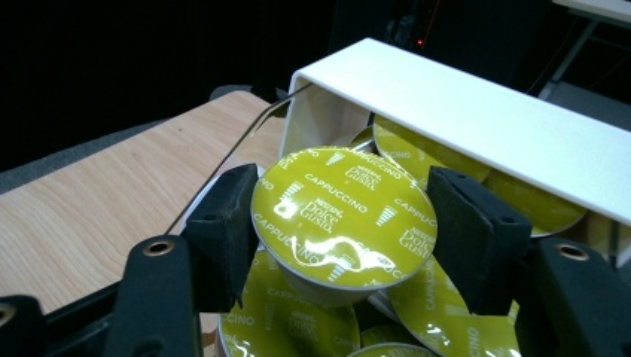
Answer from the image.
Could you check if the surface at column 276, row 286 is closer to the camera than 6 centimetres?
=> No.
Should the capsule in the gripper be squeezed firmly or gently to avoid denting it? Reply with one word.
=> Gently
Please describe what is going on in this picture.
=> A black gripper is holding a coffee capsule with a shiny yellow-green lid. More capsules like it sit below and behind it, some of them inside a white box-like holder. A light wooden surface is visible on the left, and the background is dark.
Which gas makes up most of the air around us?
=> Nitrogen
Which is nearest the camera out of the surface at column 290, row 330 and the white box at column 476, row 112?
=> surface at column 290, row 330
